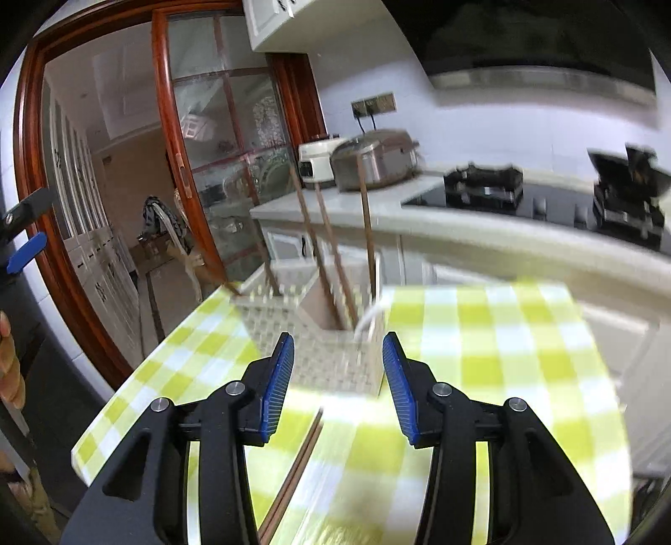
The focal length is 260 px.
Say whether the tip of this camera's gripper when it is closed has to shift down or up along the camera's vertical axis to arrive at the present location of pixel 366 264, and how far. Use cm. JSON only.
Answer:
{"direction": "up", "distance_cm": 5.0}

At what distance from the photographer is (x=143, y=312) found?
2.37 metres

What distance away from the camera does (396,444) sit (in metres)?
0.23

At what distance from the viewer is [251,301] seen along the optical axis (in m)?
0.25

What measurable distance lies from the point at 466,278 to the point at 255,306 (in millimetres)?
465

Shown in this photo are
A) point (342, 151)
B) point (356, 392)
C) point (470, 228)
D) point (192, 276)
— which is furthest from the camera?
point (192, 276)

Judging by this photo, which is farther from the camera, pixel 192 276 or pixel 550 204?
pixel 192 276

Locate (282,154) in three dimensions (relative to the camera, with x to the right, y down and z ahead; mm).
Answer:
(-320, -721, 1370)

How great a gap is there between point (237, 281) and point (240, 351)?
1.00m

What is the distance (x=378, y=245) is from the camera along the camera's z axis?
0.69m

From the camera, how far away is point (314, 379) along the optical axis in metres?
0.29

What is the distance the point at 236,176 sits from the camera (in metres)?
1.20

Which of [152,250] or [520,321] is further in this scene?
[152,250]

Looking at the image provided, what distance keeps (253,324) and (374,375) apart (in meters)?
0.14

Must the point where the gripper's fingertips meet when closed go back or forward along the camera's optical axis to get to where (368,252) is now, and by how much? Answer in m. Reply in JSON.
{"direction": "forward", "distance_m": 0.140}

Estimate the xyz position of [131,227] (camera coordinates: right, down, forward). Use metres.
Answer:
(-4.033, -0.970, 3.813)

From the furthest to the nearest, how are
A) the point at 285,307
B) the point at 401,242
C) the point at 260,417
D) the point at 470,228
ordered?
the point at 401,242
the point at 470,228
the point at 285,307
the point at 260,417

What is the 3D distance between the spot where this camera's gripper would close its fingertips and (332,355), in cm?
13.8

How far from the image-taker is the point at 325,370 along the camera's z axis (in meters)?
0.28

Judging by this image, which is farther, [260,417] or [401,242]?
[401,242]

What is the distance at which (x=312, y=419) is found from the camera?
10.87 inches

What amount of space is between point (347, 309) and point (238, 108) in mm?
1336

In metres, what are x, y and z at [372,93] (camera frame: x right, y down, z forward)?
(0.167, -0.883, 1.006)

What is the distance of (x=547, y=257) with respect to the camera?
35.0 centimetres

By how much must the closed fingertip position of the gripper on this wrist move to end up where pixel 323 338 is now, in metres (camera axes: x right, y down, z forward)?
(-0.014, 0.022, 0.118)

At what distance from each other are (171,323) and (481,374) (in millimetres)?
2472

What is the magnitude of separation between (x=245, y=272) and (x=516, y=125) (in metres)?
1.46
